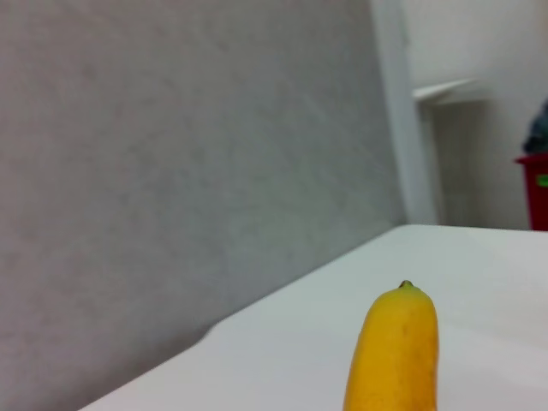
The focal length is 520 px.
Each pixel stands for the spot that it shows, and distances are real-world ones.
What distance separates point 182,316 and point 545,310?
1.290 ft

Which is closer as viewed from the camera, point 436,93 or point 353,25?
point 353,25

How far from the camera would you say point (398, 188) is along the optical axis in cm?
87.2

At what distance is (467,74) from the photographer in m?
2.20

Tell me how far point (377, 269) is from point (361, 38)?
36.8cm

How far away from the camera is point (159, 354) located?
0.62 metres

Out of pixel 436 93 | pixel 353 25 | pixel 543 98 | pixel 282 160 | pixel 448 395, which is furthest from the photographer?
pixel 436 93

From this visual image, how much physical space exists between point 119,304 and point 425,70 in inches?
81.92

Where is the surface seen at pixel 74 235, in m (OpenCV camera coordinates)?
(-0.206, 0.030, 0.558)

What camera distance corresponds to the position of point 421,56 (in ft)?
7.68

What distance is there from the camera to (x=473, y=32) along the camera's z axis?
84.67 inches

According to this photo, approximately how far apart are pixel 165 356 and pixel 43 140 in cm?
28.3

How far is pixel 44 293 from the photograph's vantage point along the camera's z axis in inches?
21.25

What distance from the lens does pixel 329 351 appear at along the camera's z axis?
1.703ft

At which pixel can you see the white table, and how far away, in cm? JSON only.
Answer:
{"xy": [479, 274], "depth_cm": 60.3}

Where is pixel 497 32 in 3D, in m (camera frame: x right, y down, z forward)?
(0.904, -0.696, 2.082)

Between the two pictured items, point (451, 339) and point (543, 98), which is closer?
point (451, 339)

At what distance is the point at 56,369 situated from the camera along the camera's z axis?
1.798ft
